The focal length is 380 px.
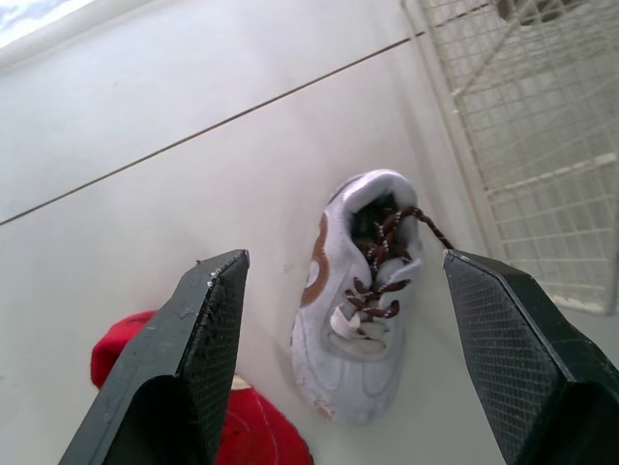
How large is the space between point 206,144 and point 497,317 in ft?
0.828

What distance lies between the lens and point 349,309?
0.741 ft

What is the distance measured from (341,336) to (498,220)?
0.458ft

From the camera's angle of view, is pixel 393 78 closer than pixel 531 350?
No

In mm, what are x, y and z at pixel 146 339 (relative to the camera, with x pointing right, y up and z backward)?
(-28, -18, -65)

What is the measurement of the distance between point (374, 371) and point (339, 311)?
0.054 m

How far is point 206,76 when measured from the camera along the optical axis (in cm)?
28.8

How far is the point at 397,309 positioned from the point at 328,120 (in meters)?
0.145

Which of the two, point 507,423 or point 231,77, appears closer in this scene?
point 507,423

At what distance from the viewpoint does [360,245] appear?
0.735ft

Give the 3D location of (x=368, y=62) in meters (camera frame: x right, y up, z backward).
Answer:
(0.042, 0.127, -0.281)

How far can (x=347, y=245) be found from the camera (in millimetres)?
220

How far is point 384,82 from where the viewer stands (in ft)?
0.916

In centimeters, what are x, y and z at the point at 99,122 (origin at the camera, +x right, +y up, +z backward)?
(-16.2, 8.5, -28.9)

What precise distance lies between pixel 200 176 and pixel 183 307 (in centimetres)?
22.8

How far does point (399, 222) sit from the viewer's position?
219 mm

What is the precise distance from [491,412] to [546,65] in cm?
27.7

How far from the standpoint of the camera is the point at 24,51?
293 mm

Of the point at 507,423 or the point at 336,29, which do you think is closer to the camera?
the point at 507,423

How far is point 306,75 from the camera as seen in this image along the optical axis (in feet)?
0.934

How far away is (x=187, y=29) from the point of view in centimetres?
29.1
